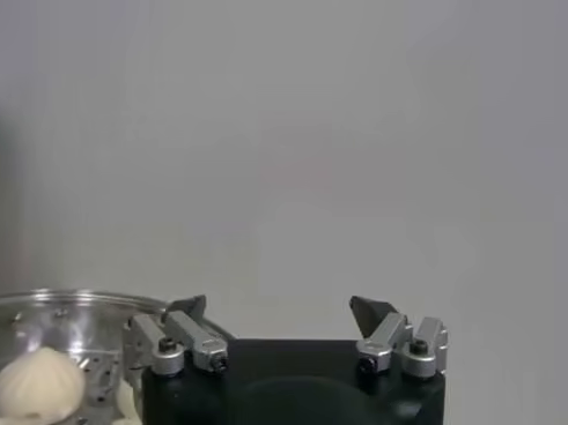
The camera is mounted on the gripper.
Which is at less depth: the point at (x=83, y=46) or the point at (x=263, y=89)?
The point at (x=263, y=89)

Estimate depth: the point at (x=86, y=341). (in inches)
17.1 inches

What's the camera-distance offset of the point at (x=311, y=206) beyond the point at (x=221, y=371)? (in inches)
17.3 inches

